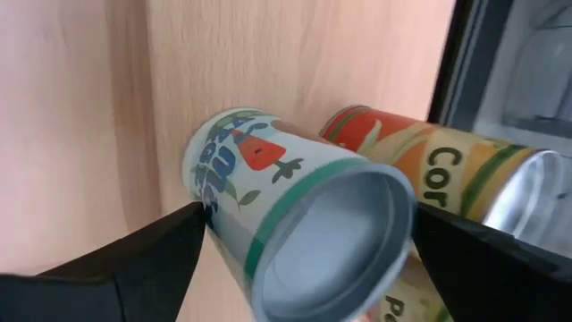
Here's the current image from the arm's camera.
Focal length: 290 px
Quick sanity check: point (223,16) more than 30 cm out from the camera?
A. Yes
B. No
B. No
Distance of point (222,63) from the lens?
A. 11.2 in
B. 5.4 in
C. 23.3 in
B. 5.4 in
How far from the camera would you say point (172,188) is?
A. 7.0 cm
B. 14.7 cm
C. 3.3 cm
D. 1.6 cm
B. 14.7 cm
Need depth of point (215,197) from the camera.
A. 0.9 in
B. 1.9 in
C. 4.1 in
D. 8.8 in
C. 4.1 in
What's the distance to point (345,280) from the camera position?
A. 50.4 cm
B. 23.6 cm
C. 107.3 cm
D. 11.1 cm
D. 11.1 cm
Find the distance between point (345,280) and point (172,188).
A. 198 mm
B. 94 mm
B. 94 mm
